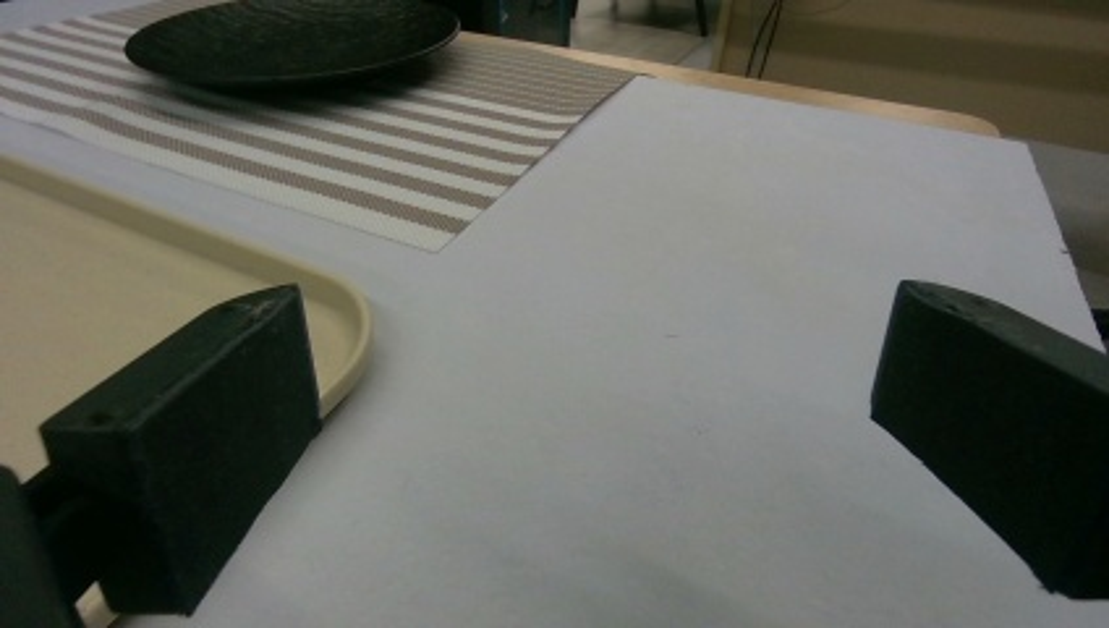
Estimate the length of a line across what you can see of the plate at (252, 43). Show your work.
True size ≈ 20.2 cm
Edges: (126, 51), (455, 31)
Size in the image = √((455 − 126)² + (51 − 31)²) = 330 px
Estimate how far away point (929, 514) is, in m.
0.142
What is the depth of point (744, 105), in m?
0.353
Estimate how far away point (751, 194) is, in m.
0.266
